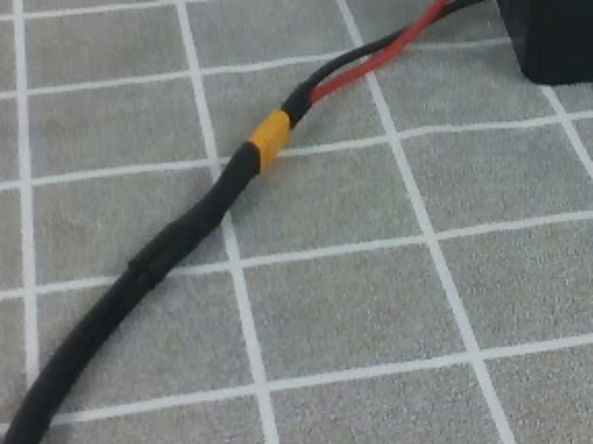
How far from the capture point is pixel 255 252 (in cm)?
30.5

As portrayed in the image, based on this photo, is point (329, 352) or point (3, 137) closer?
point (329, 352)

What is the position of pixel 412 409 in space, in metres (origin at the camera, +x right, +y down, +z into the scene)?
(0.025, 0.041, 0.269)

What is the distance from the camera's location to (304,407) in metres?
0.270

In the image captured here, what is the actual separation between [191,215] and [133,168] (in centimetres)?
3.1

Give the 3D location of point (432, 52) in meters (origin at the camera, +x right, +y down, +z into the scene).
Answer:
(0.040, -0.050, 0.365)

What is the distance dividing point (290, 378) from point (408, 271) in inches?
1.70

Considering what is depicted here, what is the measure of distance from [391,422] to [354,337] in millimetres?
25

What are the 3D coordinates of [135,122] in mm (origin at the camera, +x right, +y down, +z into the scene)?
(-44, -27, 343)

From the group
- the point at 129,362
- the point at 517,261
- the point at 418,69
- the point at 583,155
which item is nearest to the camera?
the point at 129,362

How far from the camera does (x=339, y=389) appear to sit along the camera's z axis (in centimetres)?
27.4

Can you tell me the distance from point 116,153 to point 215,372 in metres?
0.081

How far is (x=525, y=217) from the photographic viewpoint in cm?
31.3

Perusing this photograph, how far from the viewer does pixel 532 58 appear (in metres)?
0.349

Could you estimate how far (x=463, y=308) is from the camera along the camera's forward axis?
29.1 cm

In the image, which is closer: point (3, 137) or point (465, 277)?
point (465, 277)

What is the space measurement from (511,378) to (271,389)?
5.3cm

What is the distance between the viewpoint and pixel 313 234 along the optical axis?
310 mm

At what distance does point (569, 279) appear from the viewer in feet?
0.974

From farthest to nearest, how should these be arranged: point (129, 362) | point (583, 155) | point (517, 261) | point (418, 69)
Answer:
point (418, 69) > point (583, 155) > point (517, 261) > point (129, 362)

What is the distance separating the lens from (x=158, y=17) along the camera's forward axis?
0.380 m

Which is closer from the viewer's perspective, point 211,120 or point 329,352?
point 329,352

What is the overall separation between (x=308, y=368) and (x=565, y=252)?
0.072 m
